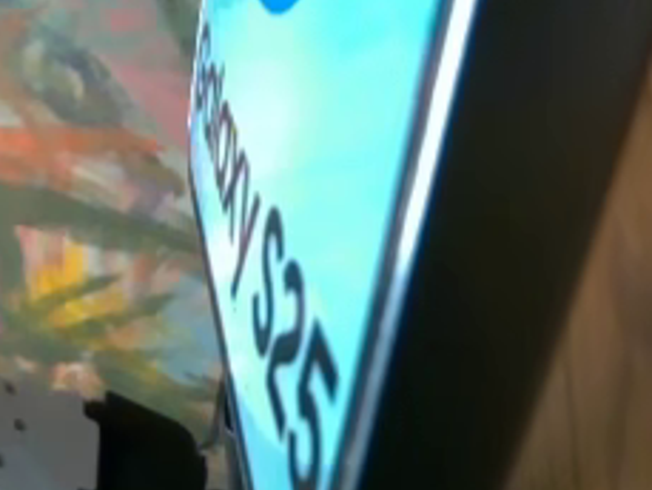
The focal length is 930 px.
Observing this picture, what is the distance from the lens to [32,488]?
1.142ft

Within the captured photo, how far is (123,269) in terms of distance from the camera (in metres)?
1.221

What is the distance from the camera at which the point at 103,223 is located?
1.150 m

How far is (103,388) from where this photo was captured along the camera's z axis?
1.469 meters

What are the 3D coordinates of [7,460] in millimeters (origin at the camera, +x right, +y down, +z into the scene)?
(-122, 82, 344)

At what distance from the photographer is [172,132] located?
3.352 ft

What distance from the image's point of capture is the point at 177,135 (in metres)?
1.025

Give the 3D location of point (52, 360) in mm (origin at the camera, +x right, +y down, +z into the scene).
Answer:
(-428, 180, 1411)

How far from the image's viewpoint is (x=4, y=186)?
1092 millimetres

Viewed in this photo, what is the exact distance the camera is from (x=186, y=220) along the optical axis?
1.143 metres

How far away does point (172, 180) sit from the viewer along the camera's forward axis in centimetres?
108.6

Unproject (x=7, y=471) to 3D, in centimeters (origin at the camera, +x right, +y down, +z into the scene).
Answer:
(-12.2, 8.6, 34.3)
